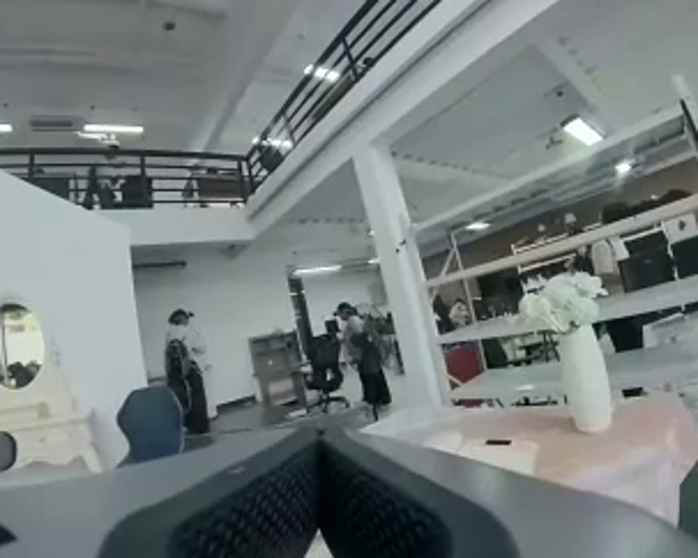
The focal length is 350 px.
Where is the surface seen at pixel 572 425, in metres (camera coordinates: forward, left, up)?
(0.531, -0.386, -0.256)

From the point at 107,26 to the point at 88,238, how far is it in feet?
13.851

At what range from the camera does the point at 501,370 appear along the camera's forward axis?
8.972 feet

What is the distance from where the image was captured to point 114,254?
2.263 m

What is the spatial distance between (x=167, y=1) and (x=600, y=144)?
18.026 feet

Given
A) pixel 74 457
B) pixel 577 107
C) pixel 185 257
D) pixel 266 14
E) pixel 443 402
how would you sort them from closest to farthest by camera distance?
pixel 74 457
pixel 443 402
pixel 577 107
pixel 266 14
pixel 185 257

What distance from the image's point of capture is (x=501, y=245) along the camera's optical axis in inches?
235.50

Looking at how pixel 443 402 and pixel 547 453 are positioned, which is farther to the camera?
pixel 443 402

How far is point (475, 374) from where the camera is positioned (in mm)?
2670

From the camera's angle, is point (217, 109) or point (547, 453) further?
point (217, 109)

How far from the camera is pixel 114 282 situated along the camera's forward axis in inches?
87.71

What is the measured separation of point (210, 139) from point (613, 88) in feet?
19.778

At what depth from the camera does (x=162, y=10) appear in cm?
389.1

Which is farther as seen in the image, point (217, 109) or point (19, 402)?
point (217, 109)

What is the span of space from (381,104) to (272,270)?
360.6cm

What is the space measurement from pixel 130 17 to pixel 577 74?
5.779 metres

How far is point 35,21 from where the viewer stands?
308.7cm

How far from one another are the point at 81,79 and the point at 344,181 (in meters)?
5.334

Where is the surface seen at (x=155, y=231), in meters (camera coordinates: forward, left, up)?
(3.647, 2.237, 0.525)

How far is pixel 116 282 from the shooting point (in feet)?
7.347

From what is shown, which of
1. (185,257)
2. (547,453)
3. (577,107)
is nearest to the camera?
(547,453)

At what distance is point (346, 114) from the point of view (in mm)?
2615

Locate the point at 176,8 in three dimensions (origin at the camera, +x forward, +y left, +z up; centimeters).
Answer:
(392.8, 254.4, 401.1)
